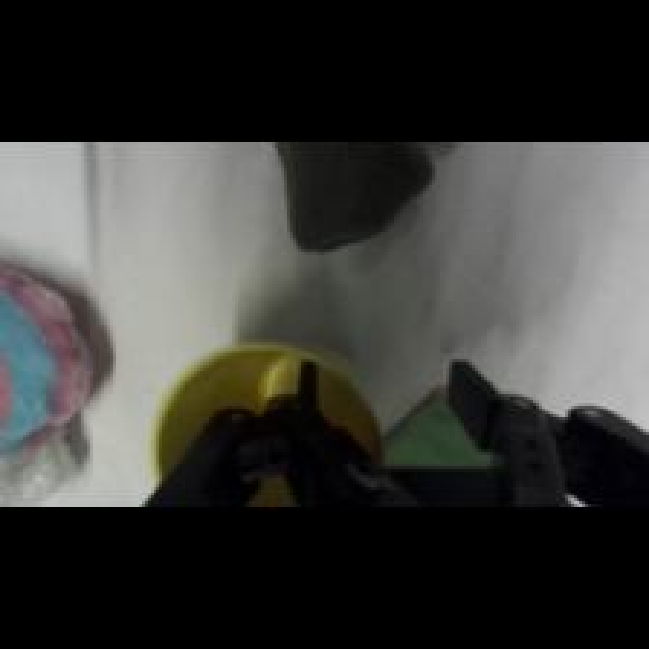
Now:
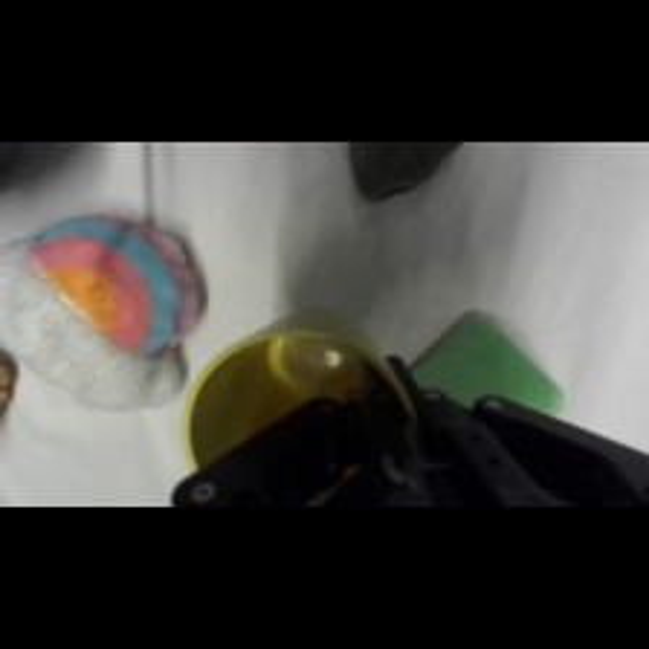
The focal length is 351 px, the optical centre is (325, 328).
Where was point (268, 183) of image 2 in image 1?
[186, 226]
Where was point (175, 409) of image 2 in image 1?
[74, 496]
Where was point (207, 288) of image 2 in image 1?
[111, 350]
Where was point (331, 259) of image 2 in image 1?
[268, 320]
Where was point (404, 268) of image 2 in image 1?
[358, 333]
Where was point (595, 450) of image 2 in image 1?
on the gripper
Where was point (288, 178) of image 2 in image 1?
[212, 220]
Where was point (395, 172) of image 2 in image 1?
[338, 221]
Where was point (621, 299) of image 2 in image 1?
[625, 379]
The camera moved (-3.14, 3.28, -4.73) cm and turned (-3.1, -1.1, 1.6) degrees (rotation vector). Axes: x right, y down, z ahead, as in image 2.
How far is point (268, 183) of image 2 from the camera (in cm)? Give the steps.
In image 1: (186, 226)
Lens distortion: small
Without the rotation = (186, 226) rotated by (3.1, 1.1, -1.6) degrees = (188, 210)
Disparity in x = 188 - 268 = -80 px
Pixels from centre = 188 - 325 = -137 px
Depth = (focal length × move right - pixels from centre × move ahead) / disparity = (351 × (-3.14) - (-137) × (-4.73)) / (-80) = (-1102.14 - 648.01) / (-80) = -1750.15 / (-80) = 21.9 cm
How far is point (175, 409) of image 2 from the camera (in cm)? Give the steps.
In image 1: (74, 496)
Lens distortion: small
Without the rotation = (74, 496) rotated by (3.1, 1.1, -1.6) degrees = (94, 478)
Disparity in x = 94 - 175 = -81 px
Pixels from centre = 94 - 325 = -231 px
Depth = (focal length × move right - pixels from centre × move ahead) / disparity = (351 × (-3.14) - (-231) × (-4.73)) / (-81) = (-1102.14 - 1092.63) / (-81) = -2194.77 / (-81) = 27.1 cm
